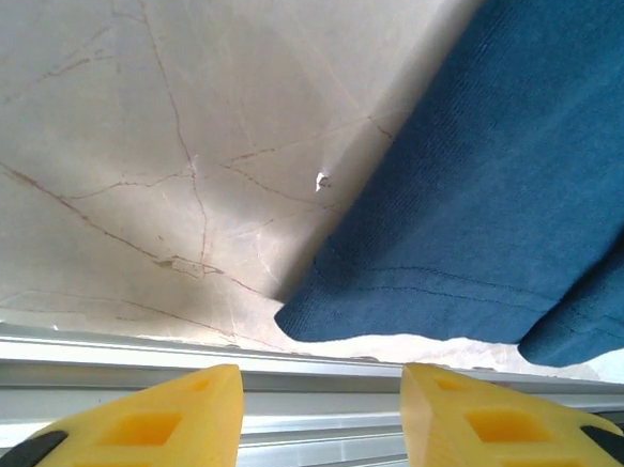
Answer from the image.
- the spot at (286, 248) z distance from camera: 0.10 meters
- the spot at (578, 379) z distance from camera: 0.27 meters
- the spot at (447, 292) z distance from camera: 0.13 meters
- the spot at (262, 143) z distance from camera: 0.08 meters
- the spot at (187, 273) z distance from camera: 0.09 meters
